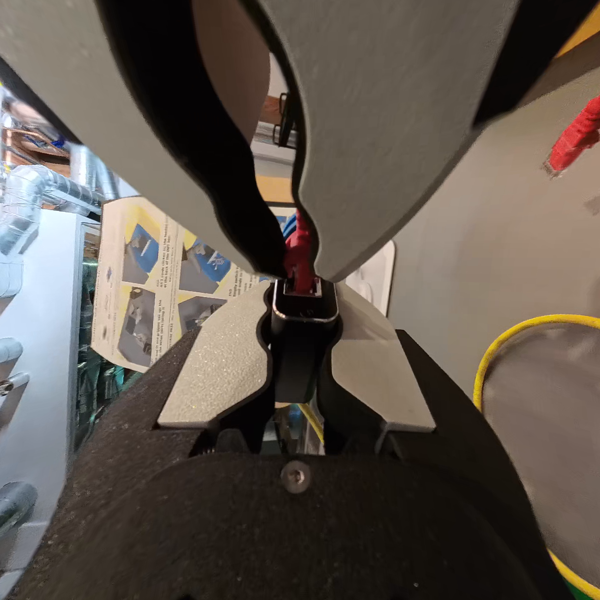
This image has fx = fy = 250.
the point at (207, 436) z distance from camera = 0.062 meters.
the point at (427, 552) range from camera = 0.041 meters.
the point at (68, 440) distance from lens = 2.405 meters.
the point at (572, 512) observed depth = 0.171 meters.
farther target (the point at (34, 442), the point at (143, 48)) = The point at (34, 442).
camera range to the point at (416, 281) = 0.343 meters.
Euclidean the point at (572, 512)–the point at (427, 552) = 0.234 meters.
